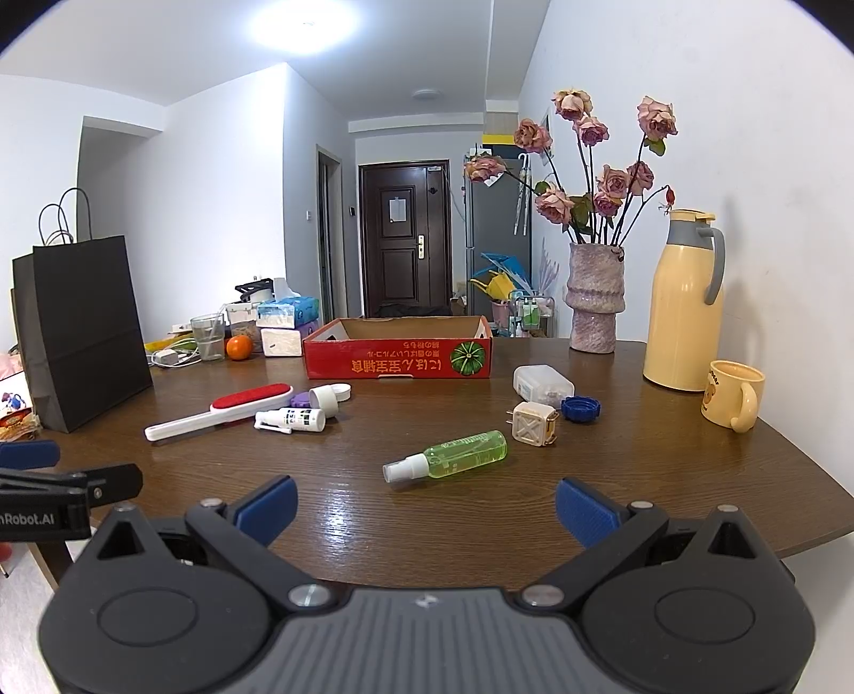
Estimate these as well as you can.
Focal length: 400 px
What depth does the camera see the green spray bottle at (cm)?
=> The distance between the lens and the green spray bottle is 38.7 cm.
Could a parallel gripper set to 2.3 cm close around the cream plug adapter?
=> No.
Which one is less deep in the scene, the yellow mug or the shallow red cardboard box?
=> Between the yellow mug and the shallow red cardboard box, the one that comes first in depth is the yellow mug.
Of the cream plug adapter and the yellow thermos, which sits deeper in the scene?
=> Of the cream plug adapter and the yellow thermos, the more remote from the camera is the yellow thermos.
